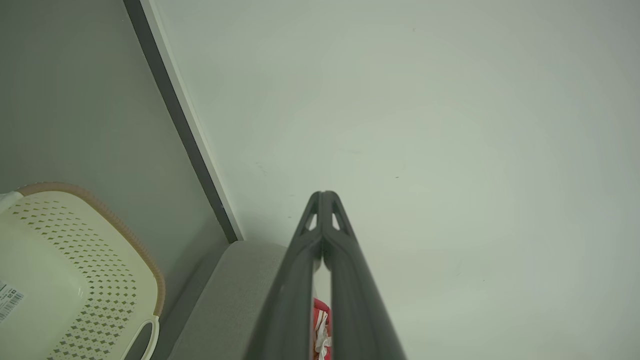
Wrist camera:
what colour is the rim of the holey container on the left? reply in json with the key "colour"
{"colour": "tan"}

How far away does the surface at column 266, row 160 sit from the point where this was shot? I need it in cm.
65.1 cm

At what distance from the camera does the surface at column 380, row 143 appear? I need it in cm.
55.8 cm

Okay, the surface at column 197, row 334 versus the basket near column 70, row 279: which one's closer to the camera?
the basket near column 70, row 279

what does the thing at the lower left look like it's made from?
it looks like it's made of plastic.

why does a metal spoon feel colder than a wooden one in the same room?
metal conducts heat away from your hand faster than wood does.

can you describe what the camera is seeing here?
a dark gripper points into the view from the bottom, in front of a plain pale wall or panel. there's a cream basket with lots of small holes at the lower left, next to a grey surface. something red and white is partly hidden behind the gripper.

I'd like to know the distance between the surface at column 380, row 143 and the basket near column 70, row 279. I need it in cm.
63.4 cm

